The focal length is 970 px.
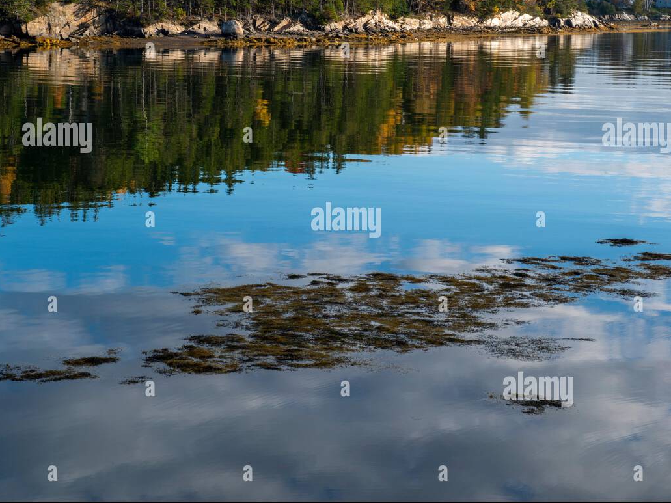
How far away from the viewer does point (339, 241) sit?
1997 cm

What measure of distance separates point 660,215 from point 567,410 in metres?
12.5

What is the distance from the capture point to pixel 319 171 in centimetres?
2860

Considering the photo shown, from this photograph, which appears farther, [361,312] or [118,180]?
[118,180]

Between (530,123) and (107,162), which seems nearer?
(107,162)

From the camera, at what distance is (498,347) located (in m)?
13.7

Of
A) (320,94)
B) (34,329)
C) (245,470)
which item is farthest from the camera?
(320,94)

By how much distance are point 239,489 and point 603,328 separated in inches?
278

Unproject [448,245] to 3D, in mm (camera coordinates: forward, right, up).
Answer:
(19710, 2307, 119)

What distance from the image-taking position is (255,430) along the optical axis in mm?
10967

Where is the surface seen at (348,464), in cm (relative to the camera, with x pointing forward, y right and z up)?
(1025, 14, -225)

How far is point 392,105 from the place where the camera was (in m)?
46.6

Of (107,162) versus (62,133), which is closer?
(107,162)

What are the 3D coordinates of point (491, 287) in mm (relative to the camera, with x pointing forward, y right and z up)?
(16628, 2675, -615)

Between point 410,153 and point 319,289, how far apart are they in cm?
1665

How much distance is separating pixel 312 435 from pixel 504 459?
7.01ft

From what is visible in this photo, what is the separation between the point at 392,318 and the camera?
1492 cm

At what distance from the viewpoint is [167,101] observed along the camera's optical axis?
45957mm

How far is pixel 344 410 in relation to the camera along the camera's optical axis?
1155 cm

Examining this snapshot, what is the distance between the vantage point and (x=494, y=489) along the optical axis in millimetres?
9798

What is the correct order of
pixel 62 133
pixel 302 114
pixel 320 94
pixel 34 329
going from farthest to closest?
pixel 320 94
pixel 302 114
pixel 62 133
pixel 34 329

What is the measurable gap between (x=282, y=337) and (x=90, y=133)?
2265 centimetres

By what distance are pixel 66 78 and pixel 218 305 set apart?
156 feet
